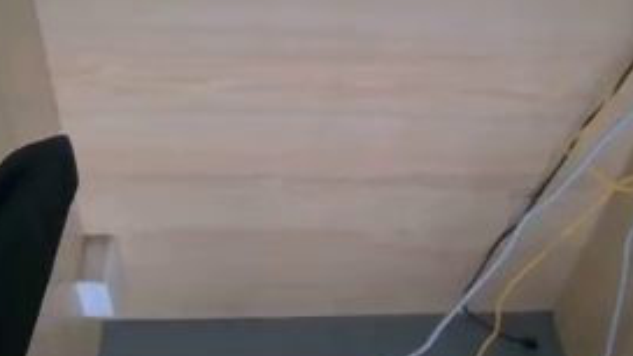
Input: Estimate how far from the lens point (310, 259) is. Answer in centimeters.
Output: about 103.1 cm
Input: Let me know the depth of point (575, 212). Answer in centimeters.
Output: about 100.4 cm
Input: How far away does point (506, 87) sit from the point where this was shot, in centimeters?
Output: about 84.4 cm
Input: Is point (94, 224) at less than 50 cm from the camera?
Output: no
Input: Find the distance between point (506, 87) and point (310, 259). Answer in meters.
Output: about 0.353 m
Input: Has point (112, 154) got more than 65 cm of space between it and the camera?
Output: yes
